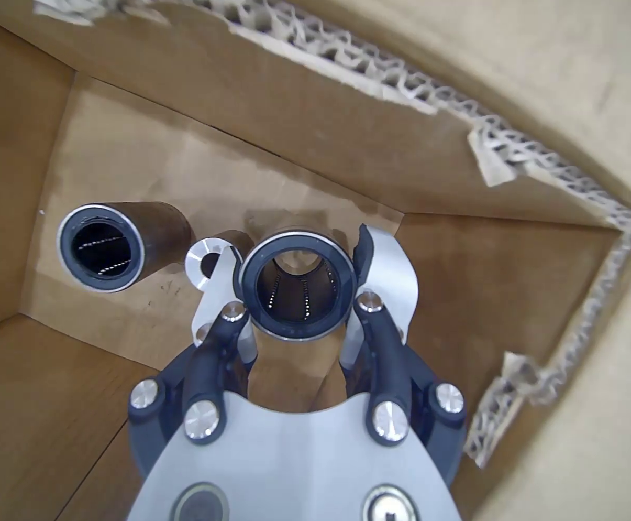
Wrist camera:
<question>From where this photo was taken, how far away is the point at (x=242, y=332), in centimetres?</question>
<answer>9 cm</answer>
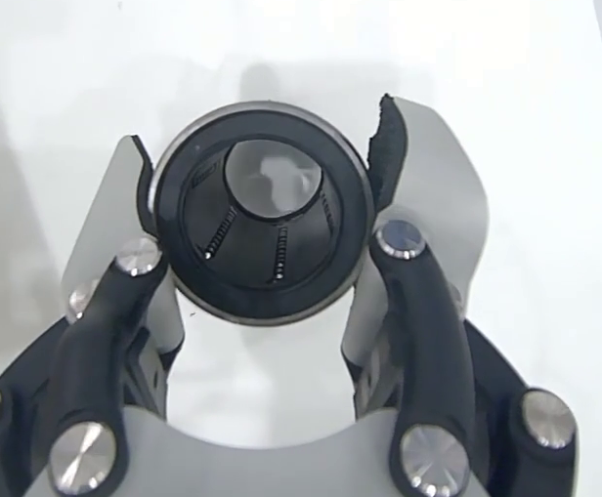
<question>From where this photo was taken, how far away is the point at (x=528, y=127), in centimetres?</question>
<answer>17 cm</answer>
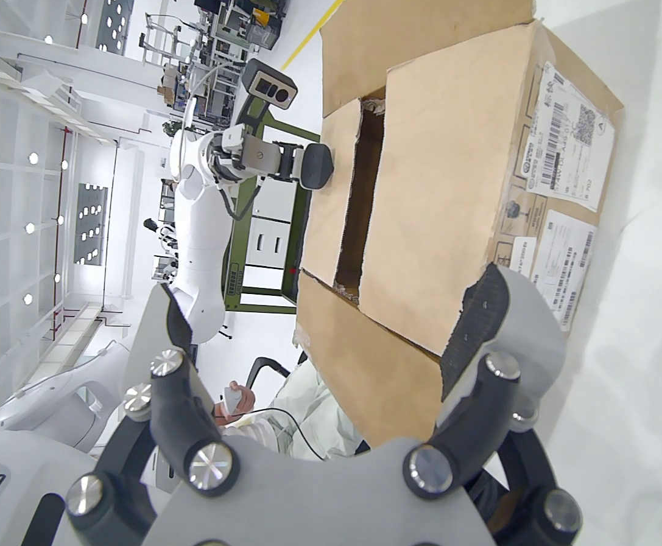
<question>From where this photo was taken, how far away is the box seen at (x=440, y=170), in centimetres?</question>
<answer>22 cm</answer>
